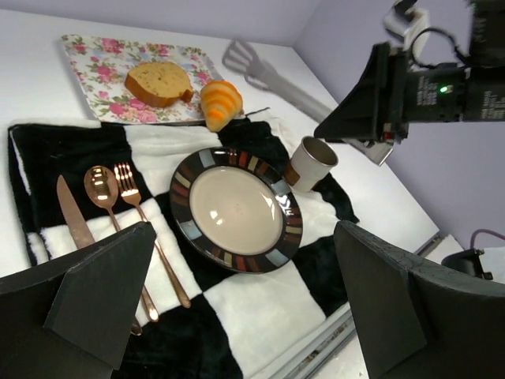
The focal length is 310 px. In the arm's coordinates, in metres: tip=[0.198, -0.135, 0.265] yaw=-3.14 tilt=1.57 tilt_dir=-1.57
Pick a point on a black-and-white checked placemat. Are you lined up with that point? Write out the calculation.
Black-and-white checked placemat: pixel (245, 319)
Spot straight below the gripper: (142, 342)
Offset right in the picture ≈ 0.120 m
Offset up in the picture ≈ 0.040 m
Picture right, in the arm's axes = (cos(yaw), sin(yaw)) = (cos(-3.14), sin(-3.14)) = (-1.000, -0.002)
Picture up, in the arm's axes = (-sin(yaw), cos(yaw)) = (0.002, -1.000)
Move = offset right · picture right + offset up · picture up = 0.120 · (-1.000, -0.002) + 0.040 · (0.002, -1.000) = (-0.120, -0.040) m
New position = tip + move = (0.198, -0.135) + (-0.120, -0.040) = (0.078, -0.175) m
Length of the move = √((-0.120)² + (-0.040)²) = 0.126 m
Lined up (within 0.02 m)? 0.126 ≥ 0.02, so no
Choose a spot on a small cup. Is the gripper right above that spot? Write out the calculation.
Small cup: pixel (314, 158)
Spot straight below the gripper: (142, 342)
Offset right in the picture ≈ 0.206 m
Offset up in the picture ≈ 0.295 m
Picture right, in the arm's axes = (cos(yaw), sin(yaw)) = (cos(-3.14), sin(-3.14)) = (-1.000, -0.002)
Picture up, in the arm's axes = (-sin(yaw), cos(yaw)) = (0.002, -1.000)
Move = offset right · picture right + offset up · picture up = 0.206 · (-1.000, -0.002) + 0.295 · (0.002, -1.000) = (-0.205, -0.295) m
New position = tip + move = (0.198, -0.135) + (-0.205, -0.295) = (-0.007, -0.430) m
Length of the move = √((-0.205)² + (-0.295)²) = 0.359 m
Lined up (within 0.02 m)? 0.359 ≥ 0.02, so no
